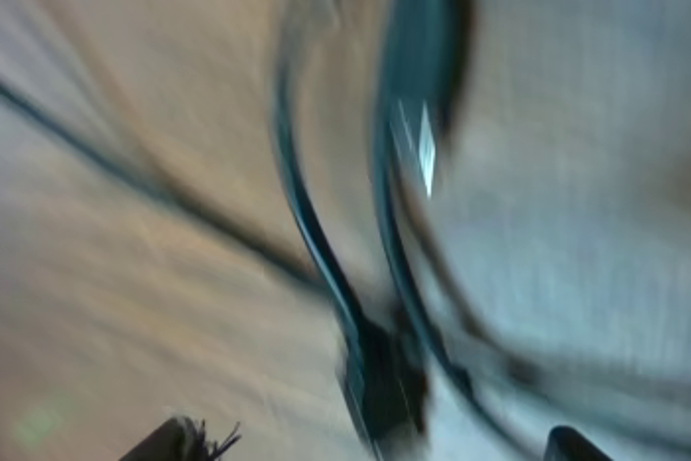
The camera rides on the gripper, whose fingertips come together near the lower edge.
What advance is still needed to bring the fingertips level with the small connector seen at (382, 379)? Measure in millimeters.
Approx. 63 mm.
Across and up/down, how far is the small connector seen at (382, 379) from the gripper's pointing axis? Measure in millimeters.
Left 1 mm and down 35 mm.
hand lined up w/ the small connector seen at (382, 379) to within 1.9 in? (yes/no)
yes
